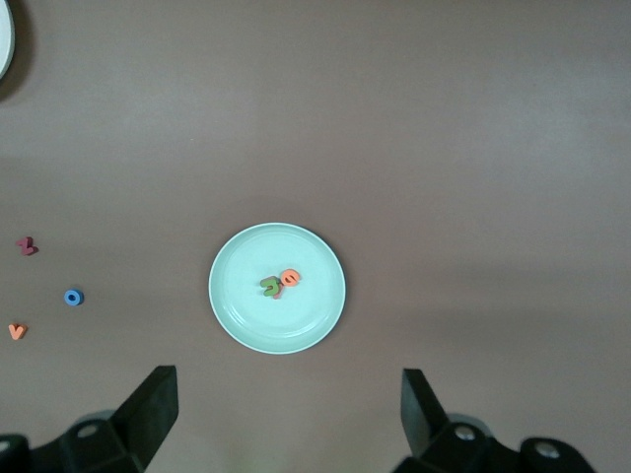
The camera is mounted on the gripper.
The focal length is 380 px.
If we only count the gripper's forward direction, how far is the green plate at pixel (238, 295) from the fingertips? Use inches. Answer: 16.1 in
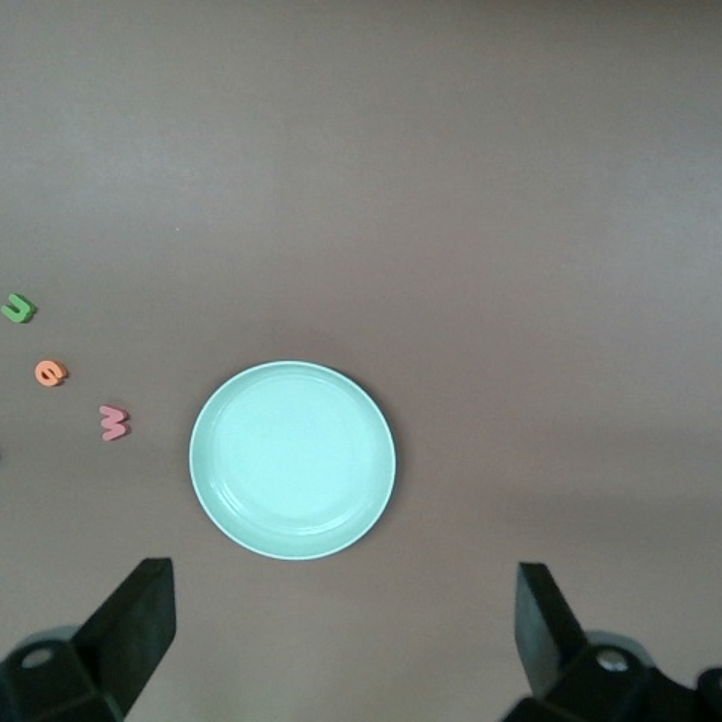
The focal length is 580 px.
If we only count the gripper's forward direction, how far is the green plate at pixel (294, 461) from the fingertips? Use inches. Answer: 16.1 in
